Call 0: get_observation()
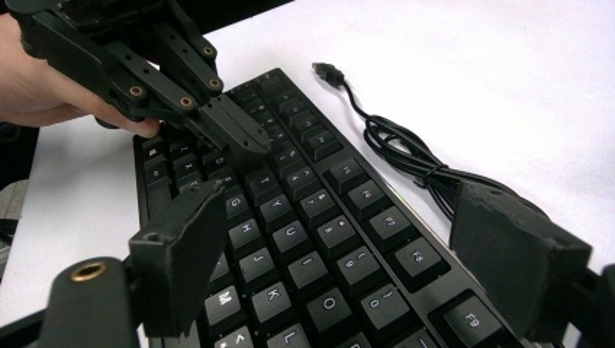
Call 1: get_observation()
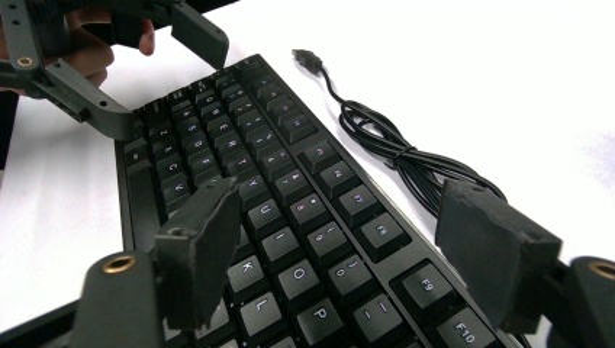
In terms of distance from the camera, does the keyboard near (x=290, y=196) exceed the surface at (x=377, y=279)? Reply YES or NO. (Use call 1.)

YES

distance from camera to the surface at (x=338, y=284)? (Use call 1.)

Estimated at 12.4 centimeters.

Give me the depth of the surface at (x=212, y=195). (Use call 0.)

That's 8.7 centimeters.

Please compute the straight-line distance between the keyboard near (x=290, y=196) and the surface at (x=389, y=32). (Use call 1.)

Roughly 20.4 centimeters.

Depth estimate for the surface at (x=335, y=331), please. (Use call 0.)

About 11.6 centimeters from the camera.

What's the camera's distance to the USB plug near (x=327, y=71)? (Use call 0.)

Around 25.8 centimeters.

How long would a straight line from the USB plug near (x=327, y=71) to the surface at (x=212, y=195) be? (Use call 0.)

~19.8 centimeters

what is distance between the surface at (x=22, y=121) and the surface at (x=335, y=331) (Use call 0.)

Best guess: 23.8 centimeters.

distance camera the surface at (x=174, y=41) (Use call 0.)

It's roughly 17.6 centimeters from the lens.

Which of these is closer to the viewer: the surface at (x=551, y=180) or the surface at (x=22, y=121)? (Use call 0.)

The surface at (x=551, y=180) sits closer.

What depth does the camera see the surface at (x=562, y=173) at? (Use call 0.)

The depth is 16.3 centimeters.

